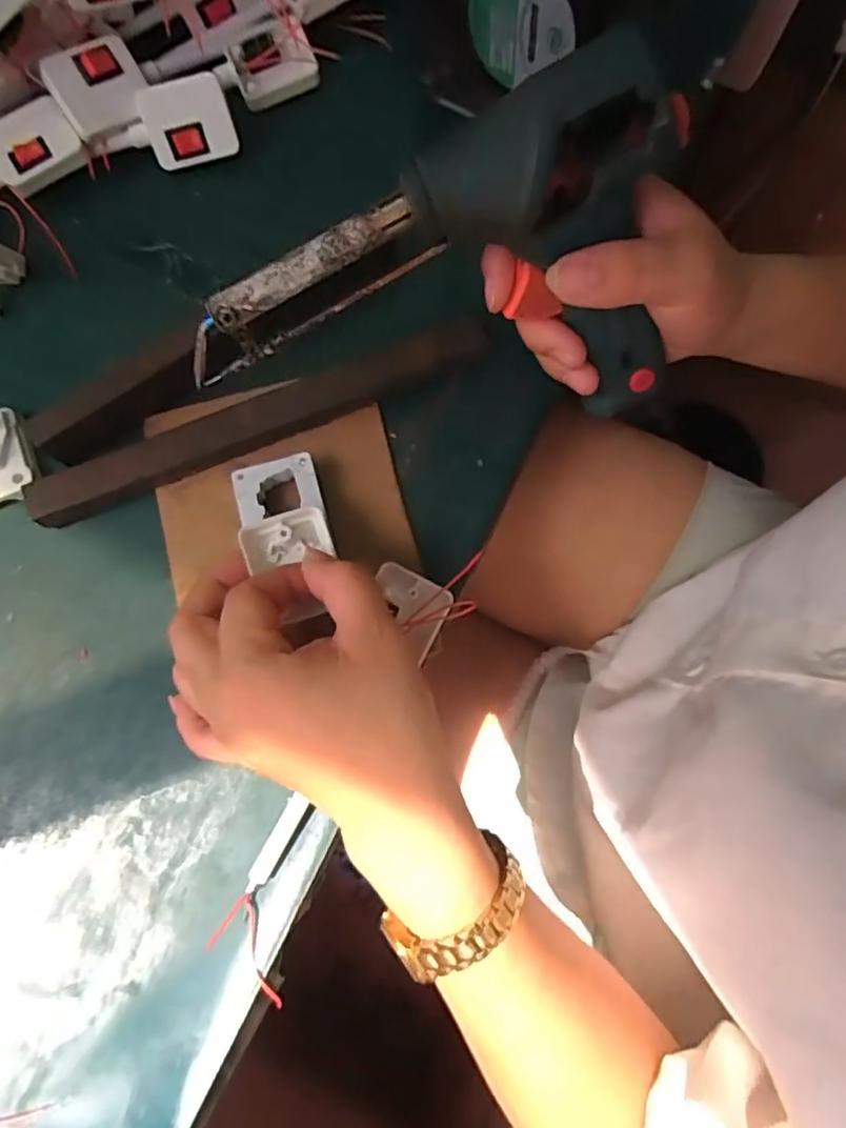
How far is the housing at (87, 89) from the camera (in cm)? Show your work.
Edge pixels: (75, 46), (120, 130)
True size ≈ 5.1 cm
Size in pixels = √((120 - 75)² + (130 - 46)²) = 95 px
Focal length ≈ 610 px
Depth = focal length × true size / size in pixels = 610 × 5.1 / 95 = 32.7 cm
